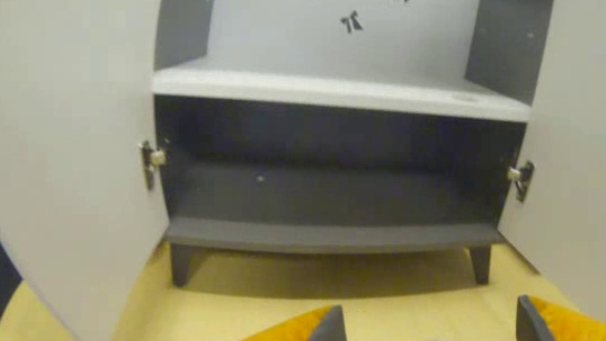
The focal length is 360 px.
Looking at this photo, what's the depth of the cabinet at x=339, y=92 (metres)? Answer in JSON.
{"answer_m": 0.398}
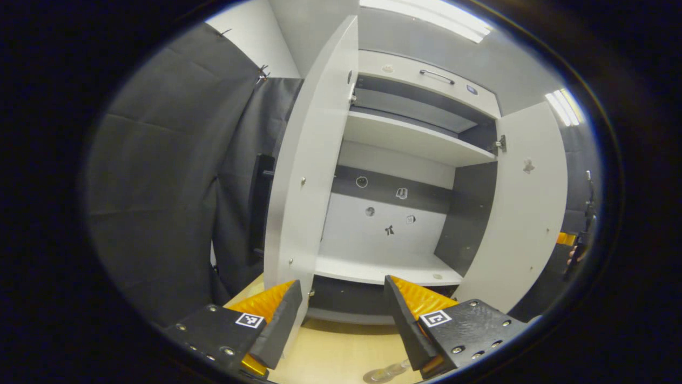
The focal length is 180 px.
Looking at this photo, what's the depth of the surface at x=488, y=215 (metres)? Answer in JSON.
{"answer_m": 0.386}
